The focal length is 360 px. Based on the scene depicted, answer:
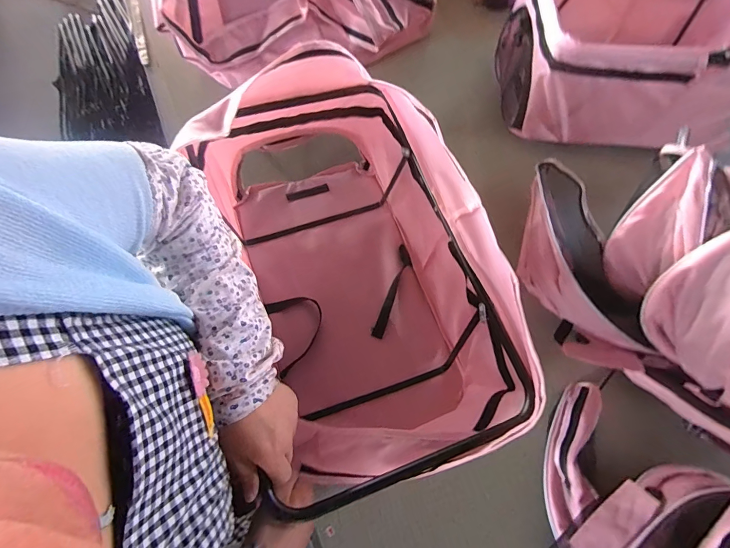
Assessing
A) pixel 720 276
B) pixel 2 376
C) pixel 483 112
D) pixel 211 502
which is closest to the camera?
pixel 2 376

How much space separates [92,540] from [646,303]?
65.5 cm

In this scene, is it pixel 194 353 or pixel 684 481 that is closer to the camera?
pixel 194 353

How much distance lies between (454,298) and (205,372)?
0.421 meters

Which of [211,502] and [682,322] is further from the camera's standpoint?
[682,322]

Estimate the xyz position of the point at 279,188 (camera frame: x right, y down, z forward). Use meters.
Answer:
(-0.176, -0.177, 0.737)

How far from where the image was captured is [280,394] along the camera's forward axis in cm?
37.2

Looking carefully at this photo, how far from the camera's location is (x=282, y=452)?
0.348 meters

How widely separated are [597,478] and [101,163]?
79.9 cm

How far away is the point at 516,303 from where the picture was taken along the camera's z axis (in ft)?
1.400

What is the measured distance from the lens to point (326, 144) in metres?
0.911

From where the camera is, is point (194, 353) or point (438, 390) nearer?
point (194, 353)

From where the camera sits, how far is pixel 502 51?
32.86 inches

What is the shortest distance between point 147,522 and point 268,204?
0.583 m

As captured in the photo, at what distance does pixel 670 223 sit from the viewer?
1.640ft

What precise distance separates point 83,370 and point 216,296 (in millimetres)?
142

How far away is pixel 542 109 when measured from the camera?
708mm

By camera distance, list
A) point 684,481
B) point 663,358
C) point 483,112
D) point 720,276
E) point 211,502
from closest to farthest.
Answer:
point 211,502
point 720,276
point 684,481
point 663,358
point 483,112

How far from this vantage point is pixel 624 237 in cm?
54.2

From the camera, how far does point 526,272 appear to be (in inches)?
26.83

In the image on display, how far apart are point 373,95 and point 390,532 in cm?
70.4

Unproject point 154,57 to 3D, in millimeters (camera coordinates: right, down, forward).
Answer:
(-520, -535, 879)

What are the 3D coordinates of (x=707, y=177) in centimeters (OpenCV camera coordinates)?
(44.0, -12.4, 45.7)
